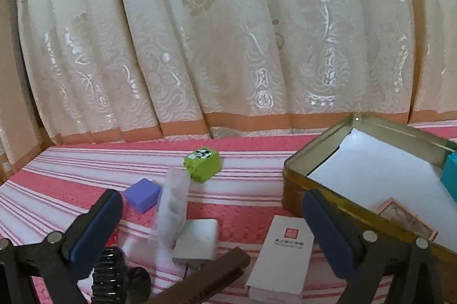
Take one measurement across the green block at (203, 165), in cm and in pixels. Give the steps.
Real size ≈ 4.4 cm
Edges: (195, 150), (211, 177)
Size in pixels = √((211 - 195)² + (177 - 150)²) = 31 px
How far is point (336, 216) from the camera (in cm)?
7.4
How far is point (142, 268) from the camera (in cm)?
15.3
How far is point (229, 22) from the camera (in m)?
0.308
